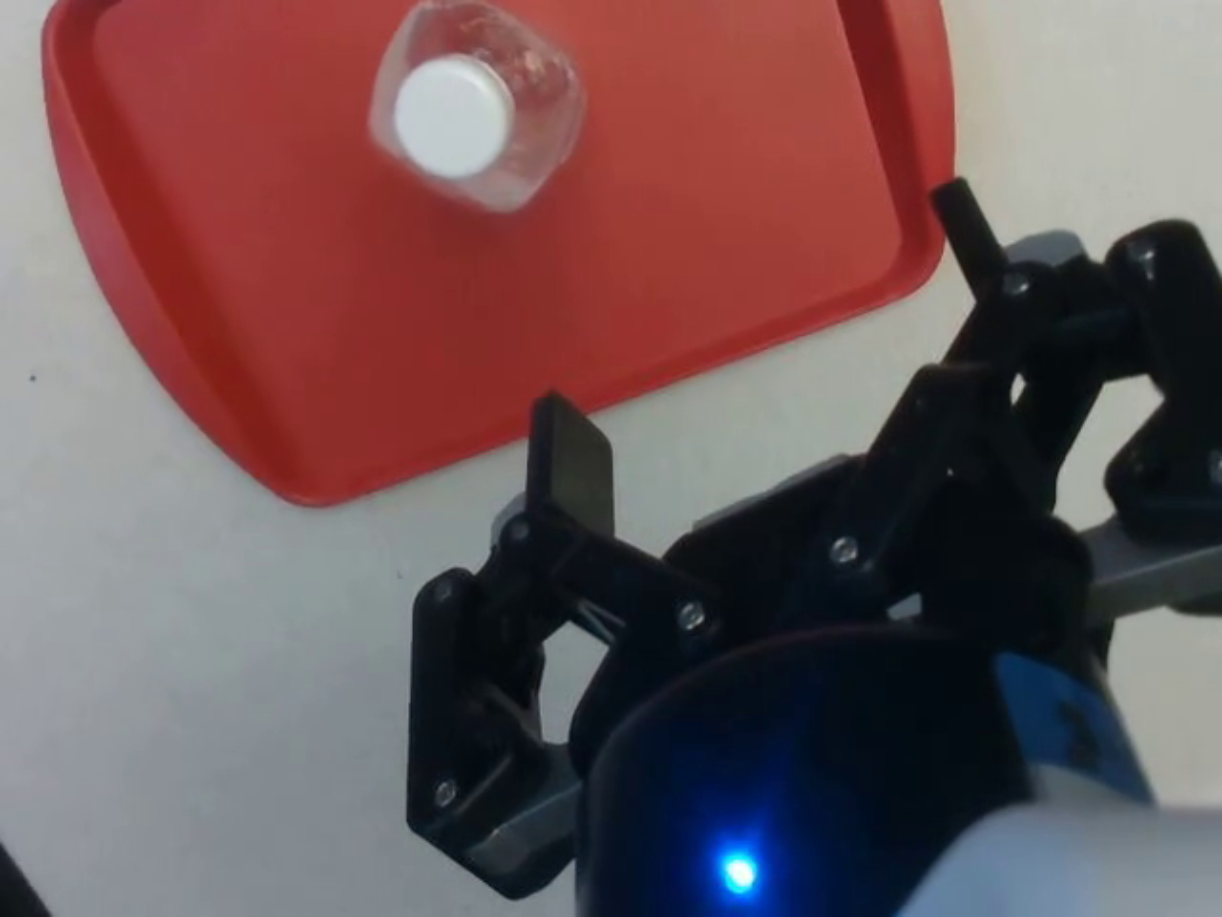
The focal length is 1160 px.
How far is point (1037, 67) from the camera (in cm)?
53.0
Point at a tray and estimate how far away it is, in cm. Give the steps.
Position in the image: (726, 211)
Endpoints: (86, 253), (940, 253)
Span in the image = 940 - 86 = 854 px
Real span ≈ 39.3 cm
Depth = focal length * real span / span in the image = 1160 * 39.3 / 854 = 53.4 cm
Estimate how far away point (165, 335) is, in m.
0.546
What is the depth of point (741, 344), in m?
0.573
